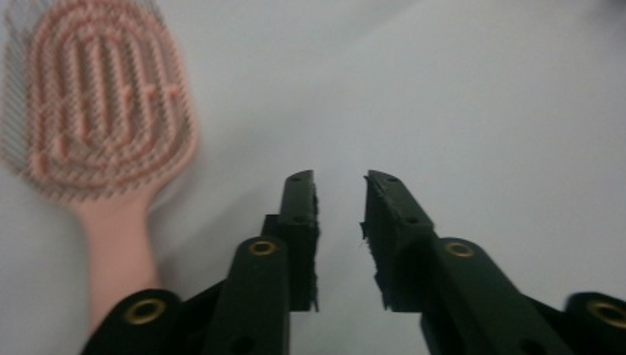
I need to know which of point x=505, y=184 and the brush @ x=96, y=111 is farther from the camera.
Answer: Point x=505, y=184 is the more distant one.
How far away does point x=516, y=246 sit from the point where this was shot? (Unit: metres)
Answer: 0.168m or so.
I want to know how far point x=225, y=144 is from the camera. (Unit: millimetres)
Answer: Close to 166mm.
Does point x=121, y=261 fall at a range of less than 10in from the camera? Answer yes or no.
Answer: Yes
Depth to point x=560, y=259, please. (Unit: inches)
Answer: Its depth is about 6.6in.
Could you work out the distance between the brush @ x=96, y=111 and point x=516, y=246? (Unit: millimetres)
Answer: Roughly 219mm in a straight line.
